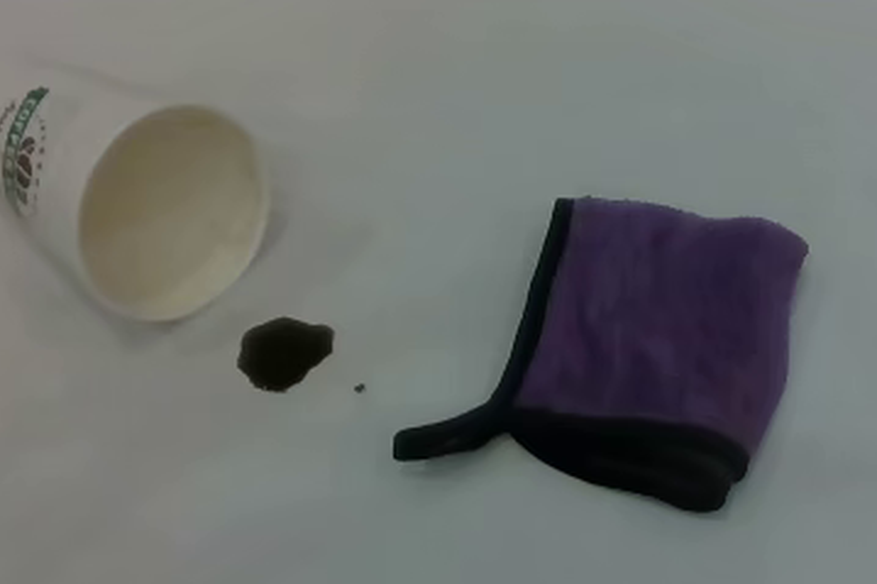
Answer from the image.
If only the right half of the picture were kept, would the stain be cropped out?

yes

Suppose the stain gets flicked horizontally so it crosses the whole picture before leaving. Does it go left or right?

right

Is the rag's pixel column index in the image lower than the cup's?

no

